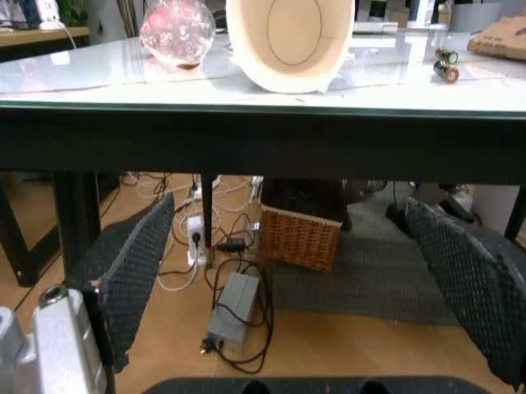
longest dimension the wicker basket
Answer in metres.
Answer: 0.288
